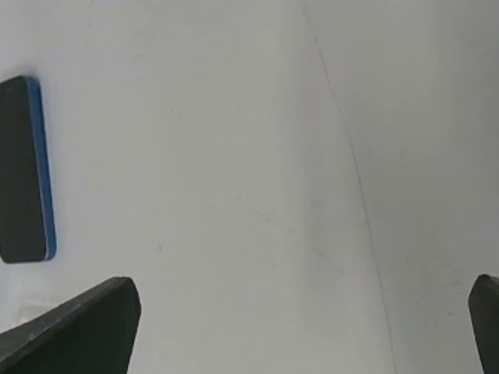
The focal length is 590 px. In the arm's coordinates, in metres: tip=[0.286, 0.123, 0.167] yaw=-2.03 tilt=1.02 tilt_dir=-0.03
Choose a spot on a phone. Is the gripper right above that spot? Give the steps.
Phone: at (18, 170)
Going straight down, the gripper lands at: (485, 256)
Gap right in the image ~ -0.367 m
Gap up in the image ~ 0.059 m
Image right, in the arm's axes = (cos(yaw), sin(yaw)) = (cos(-2.03), sin(-2.03)) = (-0.443, -0.896)
Image up, in the arm's axes = (-sin(yaw), cos(yaw)) = (0.896, -0.443)
Move = gap right * image right + gap up * image up = -0.367 * (-0.443, -0.896) + 0.059 * (0.896, -0.443) = (0.215, 0.303) m
Target = tip + move = (0.286, 0.123) + (0.215, 0.303) = (0.501, 0.426) m
Length of the move = sqrt(0.215**2 + 0.303**2) = 0.372 m
Lined up (within 0.02 m)? 0.372 >= 0.02, so no
